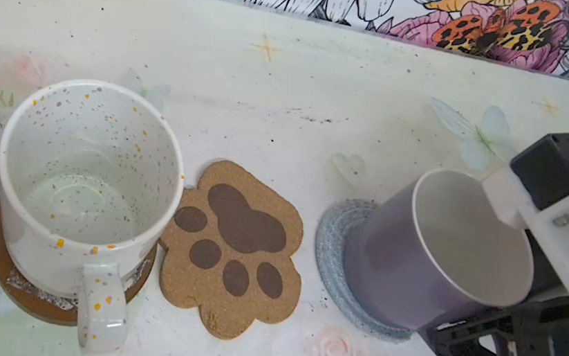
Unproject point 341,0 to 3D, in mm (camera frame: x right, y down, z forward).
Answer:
(57, -187, 549)

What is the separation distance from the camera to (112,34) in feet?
1.261

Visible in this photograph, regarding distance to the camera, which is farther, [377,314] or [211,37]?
[211,37]

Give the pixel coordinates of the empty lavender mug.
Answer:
(442, 252)

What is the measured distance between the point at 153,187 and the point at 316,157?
7.96 inches

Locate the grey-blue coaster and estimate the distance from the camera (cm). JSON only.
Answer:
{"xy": [337, 252], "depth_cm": 38.1}

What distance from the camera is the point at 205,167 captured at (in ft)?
1.211

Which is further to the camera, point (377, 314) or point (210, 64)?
point (210, 64)

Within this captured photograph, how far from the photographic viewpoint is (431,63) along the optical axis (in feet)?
1.923

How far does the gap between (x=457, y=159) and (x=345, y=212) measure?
0.558 feet

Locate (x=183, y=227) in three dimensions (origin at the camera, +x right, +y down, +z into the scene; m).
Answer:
(-0.075, 0.033, 0.329)

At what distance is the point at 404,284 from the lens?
13.01 inches

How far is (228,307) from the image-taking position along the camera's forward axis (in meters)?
0.319

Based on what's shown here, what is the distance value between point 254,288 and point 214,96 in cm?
16.3

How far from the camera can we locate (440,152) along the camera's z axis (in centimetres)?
51.5

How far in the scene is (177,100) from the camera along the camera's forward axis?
38.6 centimetres

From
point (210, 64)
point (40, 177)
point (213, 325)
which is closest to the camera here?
point (40, 177)

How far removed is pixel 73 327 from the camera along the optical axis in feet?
0.877

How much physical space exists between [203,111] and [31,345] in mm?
219
